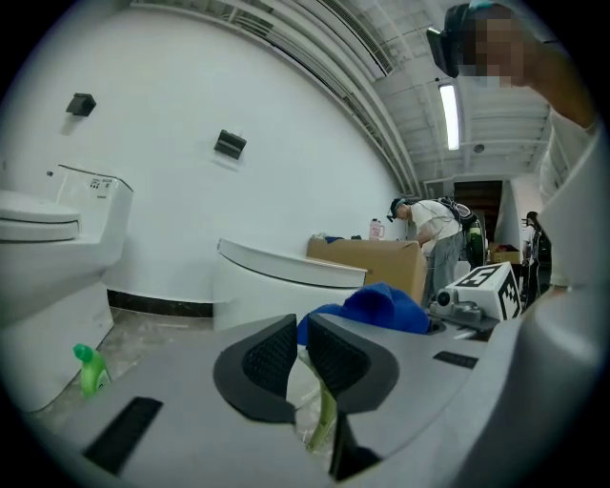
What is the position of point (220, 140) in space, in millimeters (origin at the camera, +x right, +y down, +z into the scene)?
(-476, -612, 665)

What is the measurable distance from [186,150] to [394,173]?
358.9 cm

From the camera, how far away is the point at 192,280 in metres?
0.680

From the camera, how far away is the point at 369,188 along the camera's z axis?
6.255 feet

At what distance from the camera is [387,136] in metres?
1.679

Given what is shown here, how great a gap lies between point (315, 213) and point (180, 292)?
114.4 centimetres

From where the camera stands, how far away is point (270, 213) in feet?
3.207

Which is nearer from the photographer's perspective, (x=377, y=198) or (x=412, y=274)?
(x=412, y=274)

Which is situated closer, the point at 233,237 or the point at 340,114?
the point at 233,237

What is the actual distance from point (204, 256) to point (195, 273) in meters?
0.105

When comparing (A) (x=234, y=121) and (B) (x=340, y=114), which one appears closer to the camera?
(A) (x=234, y=121)

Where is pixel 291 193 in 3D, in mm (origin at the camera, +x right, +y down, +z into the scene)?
(-87, -405, 1076)

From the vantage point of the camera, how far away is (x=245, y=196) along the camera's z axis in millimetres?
856

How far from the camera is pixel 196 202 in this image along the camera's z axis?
0.680 m

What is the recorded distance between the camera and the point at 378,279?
0.727 m

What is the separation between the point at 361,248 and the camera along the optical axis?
2.729 feet

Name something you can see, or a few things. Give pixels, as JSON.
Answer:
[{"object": "cloth", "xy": [382, 308]}, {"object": "toilet brush", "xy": [322, 415]}]

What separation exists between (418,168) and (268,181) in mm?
3387
